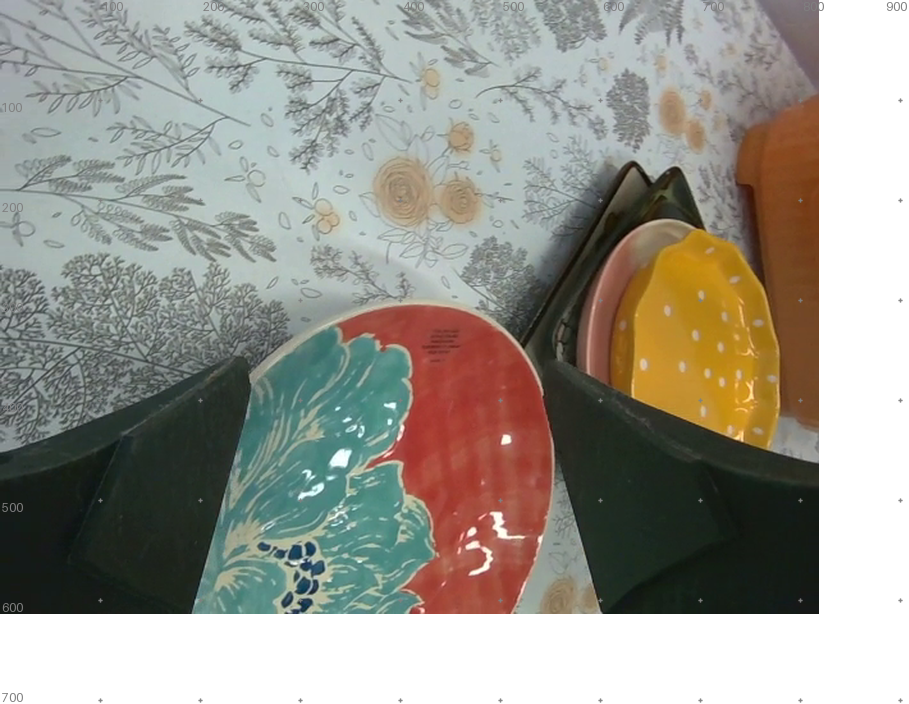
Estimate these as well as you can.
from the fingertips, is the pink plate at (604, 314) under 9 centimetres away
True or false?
false
